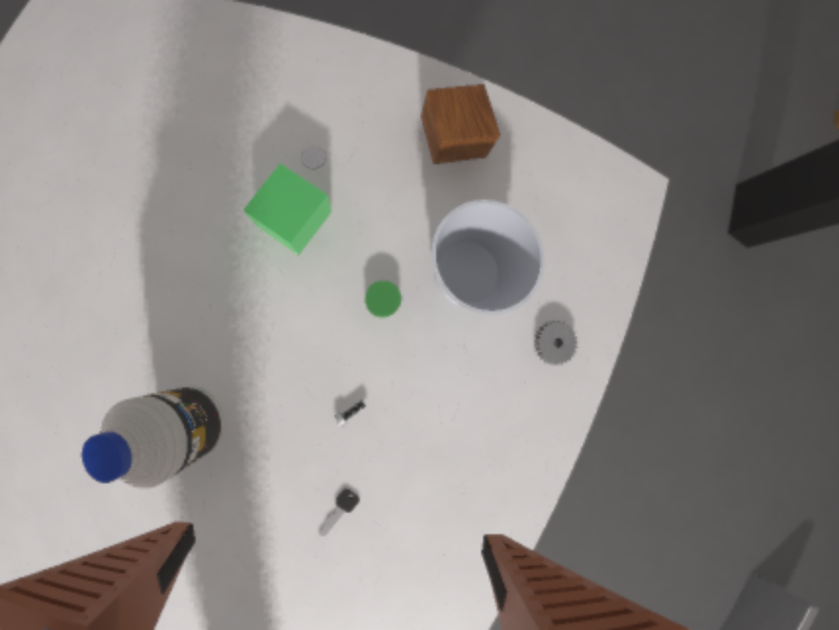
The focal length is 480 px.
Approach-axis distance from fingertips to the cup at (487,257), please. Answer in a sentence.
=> The forward offset of the cup at (487,257) from the gripper's fingertips along the tool axis is 12.4 inches.
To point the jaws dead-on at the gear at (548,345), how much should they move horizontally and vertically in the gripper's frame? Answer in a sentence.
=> Lining up the fingers on the gear at (548,345) means moving them 6.4 inches to the right and 0.1 inches up.
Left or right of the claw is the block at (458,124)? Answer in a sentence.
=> The lateral correction needed for the block at (458,124) is to the right.
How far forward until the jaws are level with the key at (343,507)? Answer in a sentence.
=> Moving straight along its axis, the tool tip reaches the level of the key at (343,507) after 10.6 inches.
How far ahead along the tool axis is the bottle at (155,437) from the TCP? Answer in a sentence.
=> In the pointing direction, the distance still to close between the jaws and the bottle at (155,437) is 6.2 inches.
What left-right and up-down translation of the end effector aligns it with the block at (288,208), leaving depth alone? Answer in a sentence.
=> Lining the jaws up with the block at (288,208) requires a translation of 2.4 inches to the left and 4.6 inches up.
